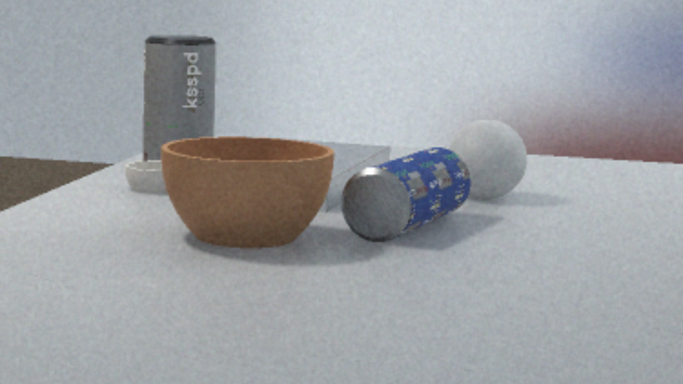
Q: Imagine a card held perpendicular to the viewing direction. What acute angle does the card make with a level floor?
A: 80 degrees.
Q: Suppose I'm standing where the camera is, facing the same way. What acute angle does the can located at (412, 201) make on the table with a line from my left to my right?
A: 65 degrees.
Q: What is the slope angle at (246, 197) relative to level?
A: 76 degrees.
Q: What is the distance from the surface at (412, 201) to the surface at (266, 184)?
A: 4.4 inches.
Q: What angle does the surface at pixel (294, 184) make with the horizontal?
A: 82 degrees.
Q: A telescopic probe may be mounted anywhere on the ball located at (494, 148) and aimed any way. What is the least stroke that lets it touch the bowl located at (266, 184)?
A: 7.0 inches.
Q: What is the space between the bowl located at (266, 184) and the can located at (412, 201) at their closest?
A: 0.5 inches.
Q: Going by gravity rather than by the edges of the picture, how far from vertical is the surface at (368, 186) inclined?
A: 0 degrees.
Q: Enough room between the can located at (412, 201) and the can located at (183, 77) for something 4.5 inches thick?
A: Yes.
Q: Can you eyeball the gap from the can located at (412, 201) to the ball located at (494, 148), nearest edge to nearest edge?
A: 2.0 inches.
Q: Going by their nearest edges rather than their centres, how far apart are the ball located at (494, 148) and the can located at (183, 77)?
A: 8.9 inches.
